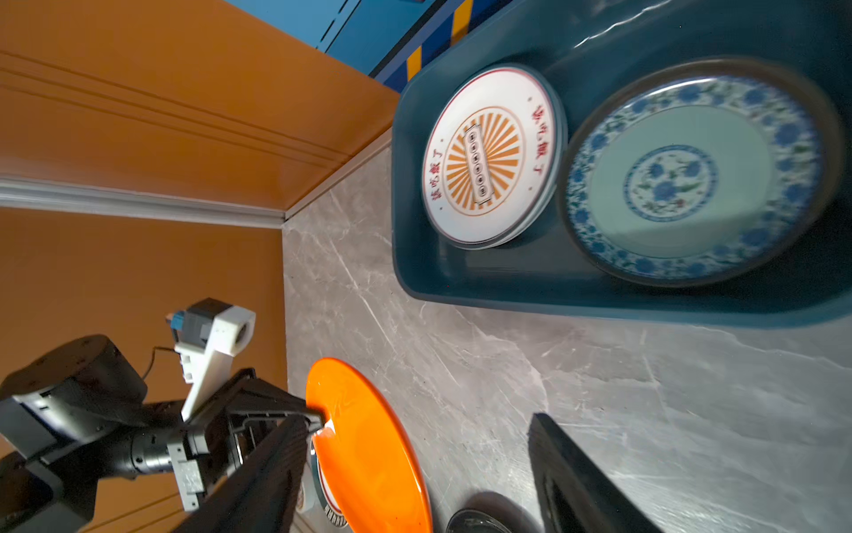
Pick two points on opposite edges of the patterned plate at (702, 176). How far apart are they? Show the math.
True size ~ 14.4 cm
Edges: (667, 69), (735, 274)
Size in the image = sqrt((735 - 667)**2 + (274 - 69)**2) = 216 px
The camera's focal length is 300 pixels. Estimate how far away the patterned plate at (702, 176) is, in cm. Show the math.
Distance = focal length * true size / size in the image = 300 * 14.4 / 216 = 20.0 cm
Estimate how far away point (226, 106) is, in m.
0.451
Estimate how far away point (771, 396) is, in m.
0.197
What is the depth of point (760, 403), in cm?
20.1
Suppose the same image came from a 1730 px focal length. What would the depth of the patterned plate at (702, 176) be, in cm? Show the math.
Distance = focal length * true size / size in the image = 1730 * 14.4 / 216 = 115.3 cm
